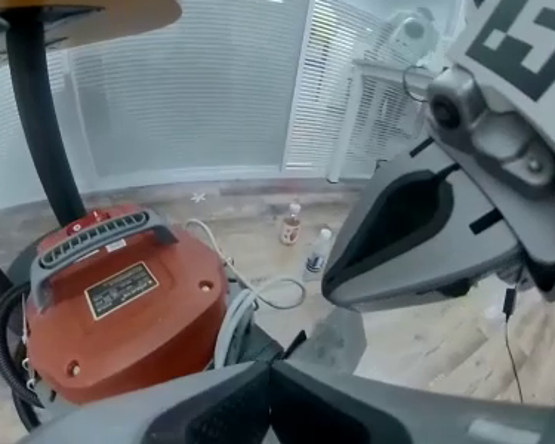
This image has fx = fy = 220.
Quick sanity check: the red vacuum cleaner near x=126, y=308 more than 30 cm out from the camera? Write 1 for yes and 0 for no.

0

Quick sanity check: the point at x=244, y=227 more than 150 cm out from the camera? Write 1 for yes and 0 for no.

0

Quick sanity check: the point at x=339, y=117 more than 90 cm out from the camera? Write 1 for yes and 0 for no.

1

Quick sanity check: the point at x=449, y=182 more than 20 cm out from the camera? Write 1 for yes and 0 for no.

0

Quick sanity check: the point at x=345, y=215 more than 300 cm out from the camera? Write 1 for yes and 0 for no.

0

